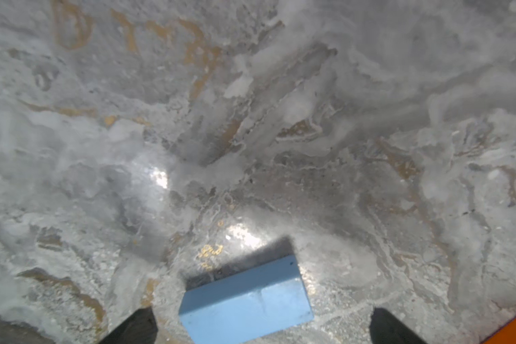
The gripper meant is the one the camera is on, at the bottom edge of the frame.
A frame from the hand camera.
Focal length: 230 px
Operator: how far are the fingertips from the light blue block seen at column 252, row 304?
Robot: 0.014 meters
